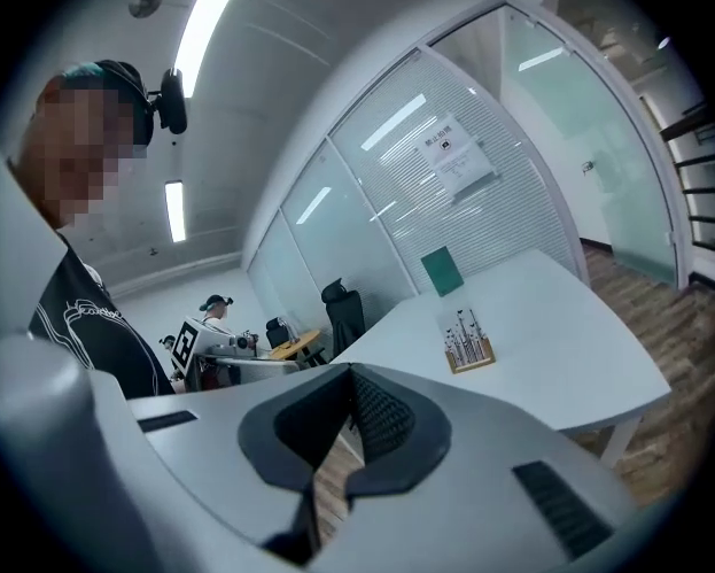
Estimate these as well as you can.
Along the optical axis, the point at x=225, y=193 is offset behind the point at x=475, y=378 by 2.17 m.
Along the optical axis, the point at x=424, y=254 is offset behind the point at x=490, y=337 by 0.79 m.
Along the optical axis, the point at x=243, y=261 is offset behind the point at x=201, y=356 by 3.31 m.
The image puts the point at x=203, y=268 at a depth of 3.16 m.
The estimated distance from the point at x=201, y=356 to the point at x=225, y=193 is 3.67 m.
